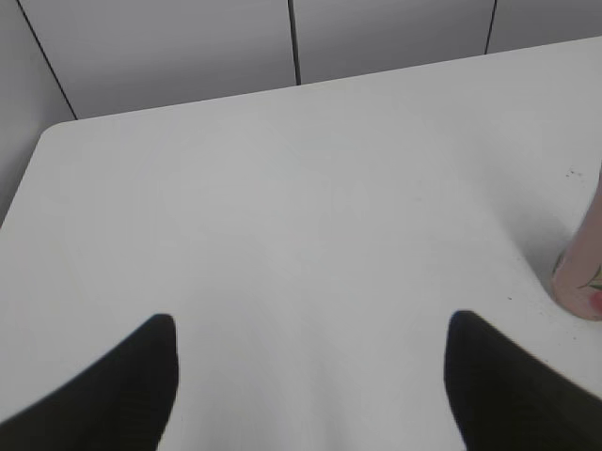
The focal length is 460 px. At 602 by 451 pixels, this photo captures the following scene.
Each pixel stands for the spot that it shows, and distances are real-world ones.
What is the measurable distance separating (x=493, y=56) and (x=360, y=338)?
1.763ft

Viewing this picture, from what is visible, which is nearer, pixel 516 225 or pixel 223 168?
pixel 516 225

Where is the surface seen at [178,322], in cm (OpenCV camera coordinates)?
(-11.3, 10.4, 42.8)

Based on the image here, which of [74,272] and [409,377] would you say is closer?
[409,377]

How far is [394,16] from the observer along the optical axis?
75.1 cm

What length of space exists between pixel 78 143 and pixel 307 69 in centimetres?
37.9

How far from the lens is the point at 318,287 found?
44.1cm

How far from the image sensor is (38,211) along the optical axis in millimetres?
558

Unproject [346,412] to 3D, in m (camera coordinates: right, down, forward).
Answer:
(0.035, 0.155, 0.356)

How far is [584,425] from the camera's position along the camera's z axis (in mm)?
68

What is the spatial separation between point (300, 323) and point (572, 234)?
0.28 metres

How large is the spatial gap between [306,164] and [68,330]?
1.027 feet

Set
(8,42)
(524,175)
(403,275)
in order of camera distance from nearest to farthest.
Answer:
(403,275)
(524,175)
(8,42)

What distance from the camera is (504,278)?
1.411 ft

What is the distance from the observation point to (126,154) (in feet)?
2.06

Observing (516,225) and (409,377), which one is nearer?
(409,377)

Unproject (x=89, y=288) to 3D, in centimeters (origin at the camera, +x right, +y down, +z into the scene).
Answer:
(-21.1, 7.9, 46.6)

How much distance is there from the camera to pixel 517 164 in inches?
21.28

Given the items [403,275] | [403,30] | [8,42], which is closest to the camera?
[403,275]

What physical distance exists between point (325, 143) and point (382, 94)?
5.43 inches

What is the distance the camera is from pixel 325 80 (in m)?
0.81

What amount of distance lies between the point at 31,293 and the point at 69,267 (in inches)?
1.64

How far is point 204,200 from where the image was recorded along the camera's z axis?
54.6 cm
